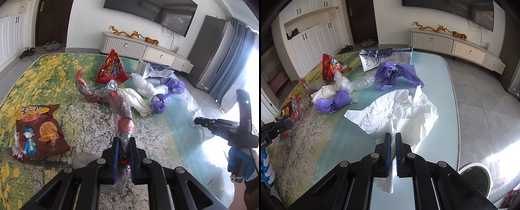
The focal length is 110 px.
Query: I want to know how far the twisted red-and-silver wrapper near (120,107) is from the camera. Roughly is fine.
Result: roughly 14 cm
Query: Could you figure out which of the point at (46,144) and the point at (198,50) is farther away?
Result: the point at (198,50)
Query: Pick the farther one: the point at (165,148) or the point at (49,40).
Result: the point at (49,40)
Query: Looking at this photo, is the point at (121,35) or the point at (174,98) farther from where the picture was taken?
Result: the point at (121,35)
Query: From this vantage point, how far off is the point at (96,193)? Roughly is fine.
Result: roughly 5 cm
Query: Q: distance between the twisted red-and-silver wrapper near (120,107) and the point at (96,193)? Roughly is fine.
Result: roughly 11 cm
